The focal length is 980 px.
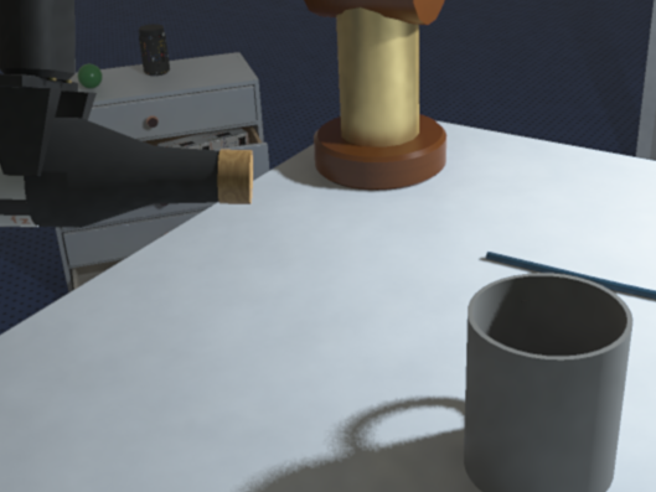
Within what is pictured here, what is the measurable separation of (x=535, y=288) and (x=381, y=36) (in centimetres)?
38.9

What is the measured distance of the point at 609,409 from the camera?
533mm

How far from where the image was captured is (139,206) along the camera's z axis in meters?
0.539

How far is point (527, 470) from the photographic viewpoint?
21.37 inches

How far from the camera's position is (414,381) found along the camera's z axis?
2.207ft

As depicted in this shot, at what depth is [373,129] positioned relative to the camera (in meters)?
0.944

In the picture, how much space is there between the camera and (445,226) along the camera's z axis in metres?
0.875

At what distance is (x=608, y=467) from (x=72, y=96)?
0.373 metres

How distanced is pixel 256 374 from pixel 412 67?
0.377 m

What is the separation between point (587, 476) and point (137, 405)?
11.76 inches

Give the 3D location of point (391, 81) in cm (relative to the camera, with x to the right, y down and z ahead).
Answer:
(5.9, -15.4, 92.2)

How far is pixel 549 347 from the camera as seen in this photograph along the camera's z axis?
1.979ft

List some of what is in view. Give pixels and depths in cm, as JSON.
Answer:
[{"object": "mug", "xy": [545, 403], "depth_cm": 51.9}]

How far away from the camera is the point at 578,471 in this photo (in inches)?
21.34

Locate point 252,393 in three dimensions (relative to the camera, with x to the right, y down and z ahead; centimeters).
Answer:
(-5.2, 10.1, 66.9)
